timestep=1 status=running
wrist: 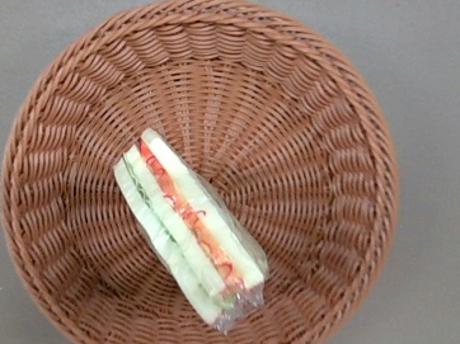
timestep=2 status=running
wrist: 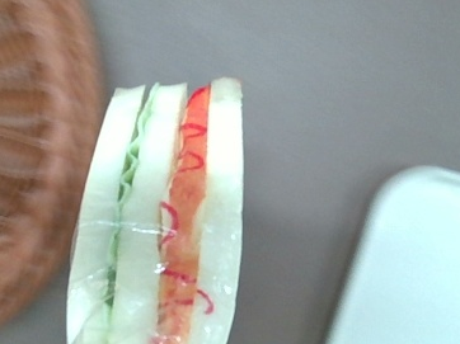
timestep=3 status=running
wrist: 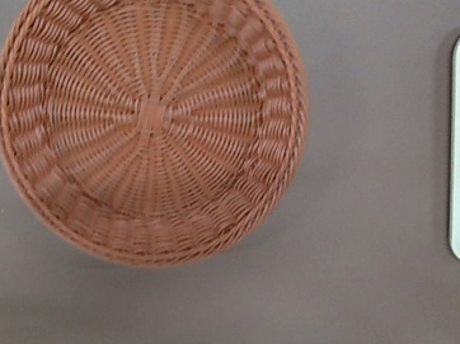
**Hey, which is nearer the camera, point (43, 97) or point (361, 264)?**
Going with point (43, 97).

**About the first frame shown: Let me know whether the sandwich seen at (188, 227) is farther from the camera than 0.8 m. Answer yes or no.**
no

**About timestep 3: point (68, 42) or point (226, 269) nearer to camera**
That's point (68, 42).

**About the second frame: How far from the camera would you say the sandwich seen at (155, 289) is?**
Its depth is about 0.130 m.

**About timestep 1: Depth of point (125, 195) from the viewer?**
0.357 m, roughly.

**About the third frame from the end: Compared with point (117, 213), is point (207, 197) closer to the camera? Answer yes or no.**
yes

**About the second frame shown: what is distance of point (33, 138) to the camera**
That's 0.282 m.

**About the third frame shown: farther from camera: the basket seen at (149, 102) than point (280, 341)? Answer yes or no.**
no

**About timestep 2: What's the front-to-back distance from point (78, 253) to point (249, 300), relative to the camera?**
Approximately 0.185 m.

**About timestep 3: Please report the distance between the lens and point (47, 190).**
0.478 m.

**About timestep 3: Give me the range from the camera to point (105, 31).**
Its depth is about 0.482 m.

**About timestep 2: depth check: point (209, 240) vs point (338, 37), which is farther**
Farther: point (338, 37)

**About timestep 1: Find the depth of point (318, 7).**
Estimated at 0.404 m.

